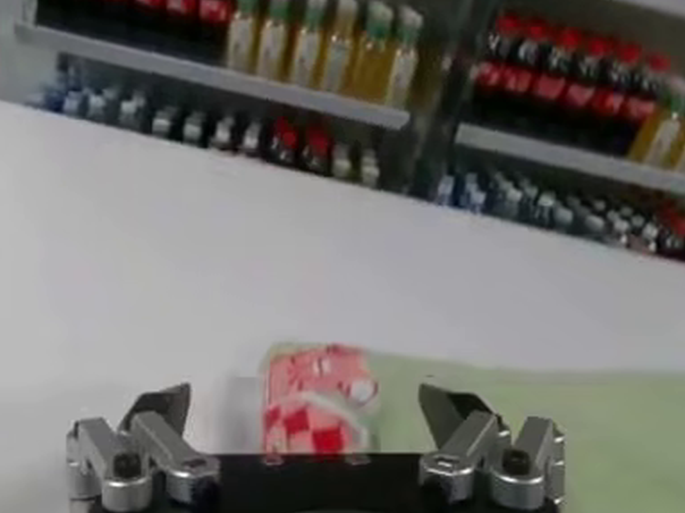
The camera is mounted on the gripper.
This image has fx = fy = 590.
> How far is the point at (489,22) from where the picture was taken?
Looks like 119 centimeters.
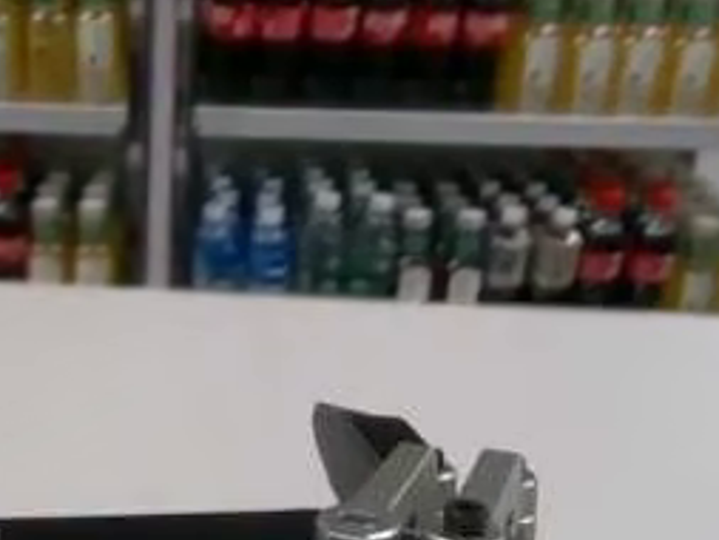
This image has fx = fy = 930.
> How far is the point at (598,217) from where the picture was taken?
Looks like 146 centimeters.
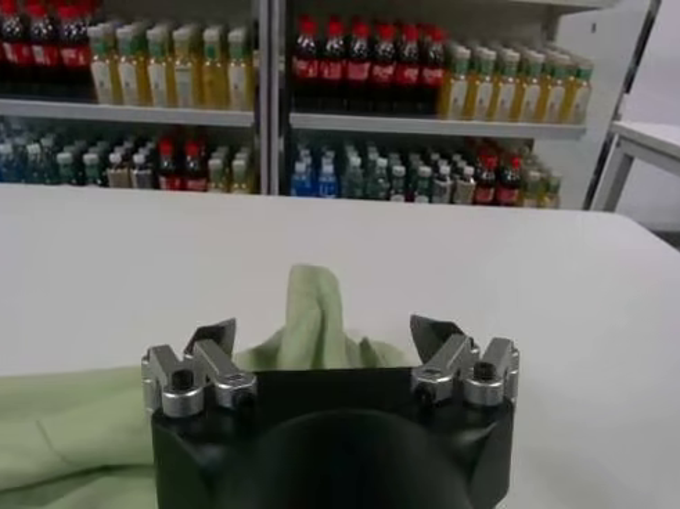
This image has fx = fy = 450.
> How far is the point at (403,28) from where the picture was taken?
Looks like 129 centimeters.
